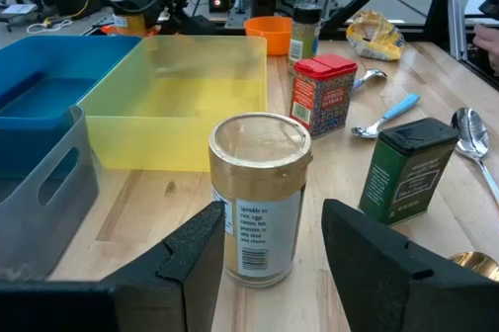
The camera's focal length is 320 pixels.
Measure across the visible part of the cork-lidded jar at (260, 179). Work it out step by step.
Actual size ≈ 12.2 cm
Edge pixels: (260, 113), (260, 287)
Size in the image = 287 - 113 = 174 px
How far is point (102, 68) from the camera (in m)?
0.508
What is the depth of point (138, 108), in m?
0.446
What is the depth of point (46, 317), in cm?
3.6
